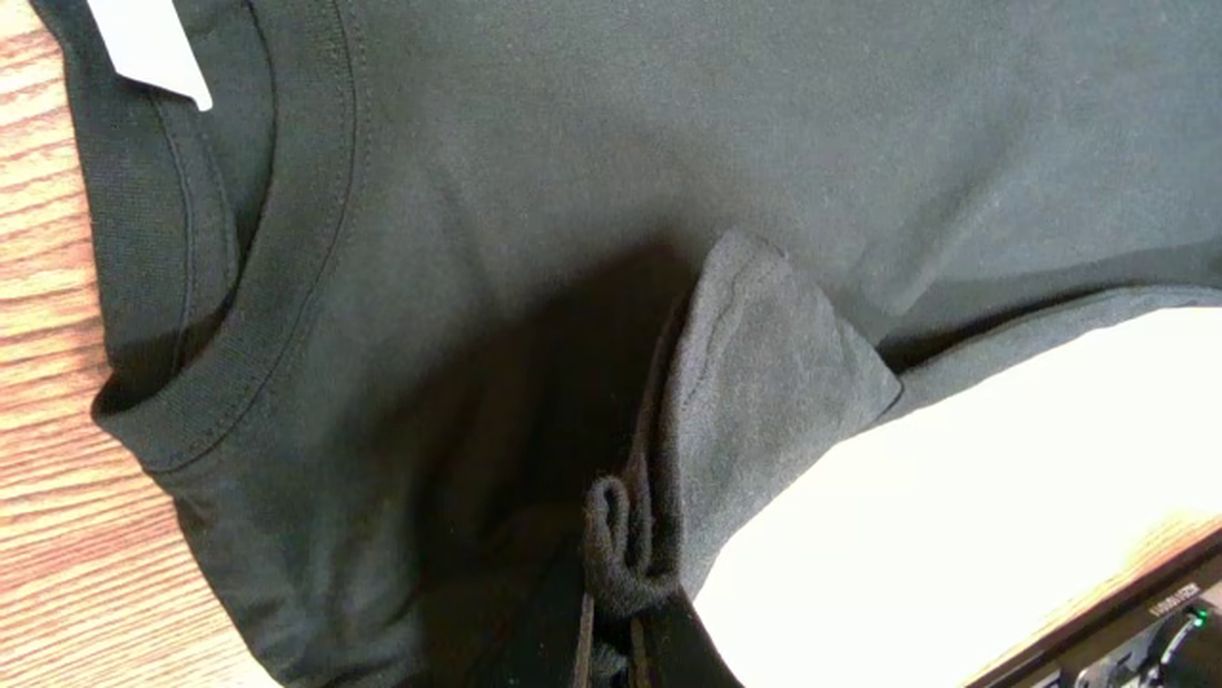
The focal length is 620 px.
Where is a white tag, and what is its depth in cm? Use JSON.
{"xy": [163, 65], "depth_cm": 14.6}
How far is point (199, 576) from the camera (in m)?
0.192
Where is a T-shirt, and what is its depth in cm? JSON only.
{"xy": [548, 255], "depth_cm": 20.1}
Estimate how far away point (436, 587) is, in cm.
21.9
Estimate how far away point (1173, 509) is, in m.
0.423
